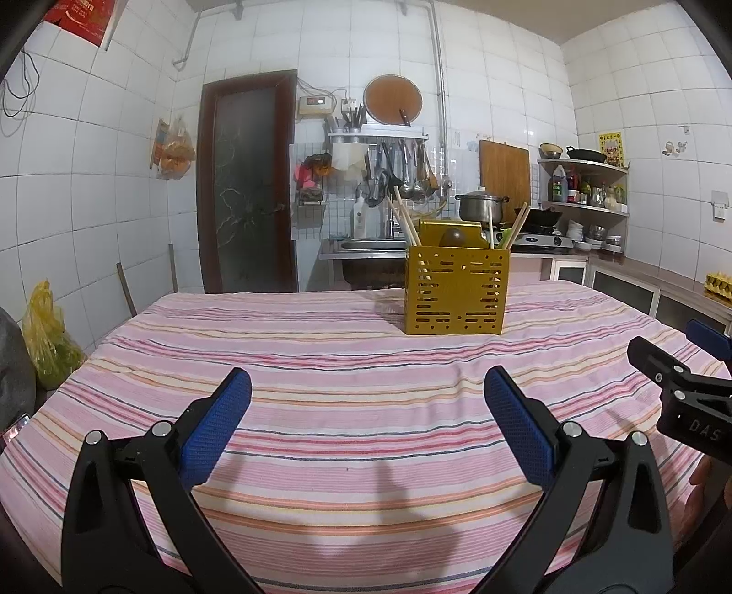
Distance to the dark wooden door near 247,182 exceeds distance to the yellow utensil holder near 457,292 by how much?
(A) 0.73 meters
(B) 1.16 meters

(B)

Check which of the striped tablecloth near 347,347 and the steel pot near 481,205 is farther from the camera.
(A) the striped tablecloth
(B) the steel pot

(B)

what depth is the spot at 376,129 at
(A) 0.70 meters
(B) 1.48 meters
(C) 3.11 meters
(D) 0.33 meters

(B)

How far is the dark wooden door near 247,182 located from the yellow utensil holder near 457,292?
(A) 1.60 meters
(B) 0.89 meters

(A)

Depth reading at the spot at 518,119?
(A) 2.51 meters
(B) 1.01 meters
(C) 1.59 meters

(C)

